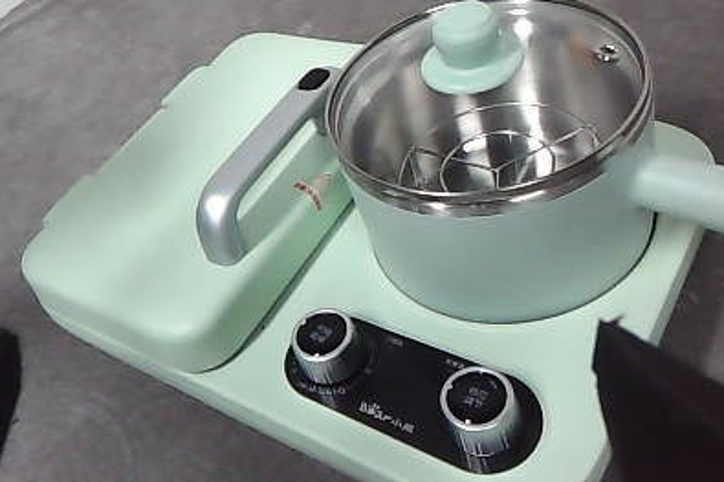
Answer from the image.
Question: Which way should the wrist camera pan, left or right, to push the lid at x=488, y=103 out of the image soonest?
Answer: left

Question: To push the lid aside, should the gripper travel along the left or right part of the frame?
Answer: right

